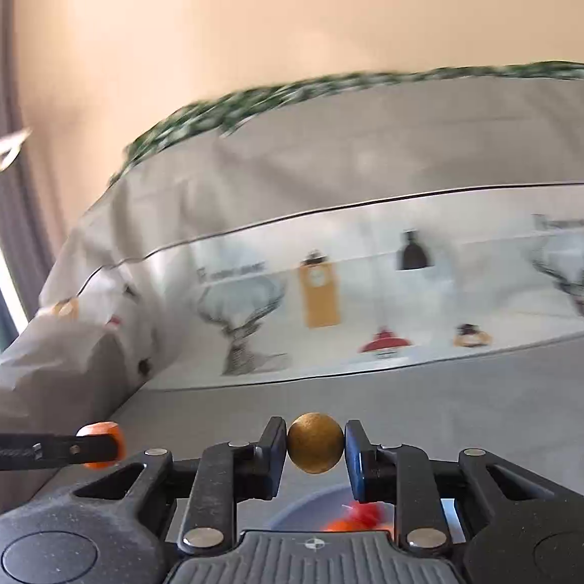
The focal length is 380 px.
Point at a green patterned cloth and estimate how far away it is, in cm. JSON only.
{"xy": [269, 101], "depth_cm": 64.6}
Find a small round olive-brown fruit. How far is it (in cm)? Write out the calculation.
Position in the image: (315, 449)
Opposite edges: (315, 412), (315, 474)
Apparent size = 474 − 412 = 62 px
True size ≈ 2.3 cm
Distance = focal length × true size / apparent size = 380 × 2.3 / 62 = 14.1 cm
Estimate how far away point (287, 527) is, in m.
0.305
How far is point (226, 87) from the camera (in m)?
0.707
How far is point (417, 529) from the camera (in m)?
0.060
